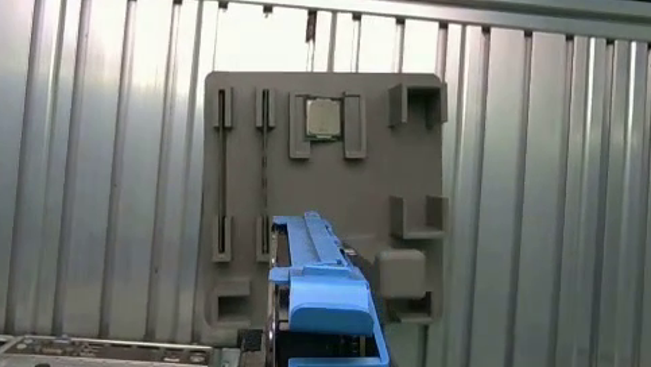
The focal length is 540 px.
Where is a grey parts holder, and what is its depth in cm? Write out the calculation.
Pixel: (344, 146)
Edge pixels: (202, 208), (446, 208)
Apparent size = 446 - 202 = 244 px
Physical size ≈ 20.1 cm
Distance = focal length * physical size / apparent size = 540 * 20.1 / 244 = 44.5 cm
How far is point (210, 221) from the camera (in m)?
0.448
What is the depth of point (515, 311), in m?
0.469
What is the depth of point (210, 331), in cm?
45.6
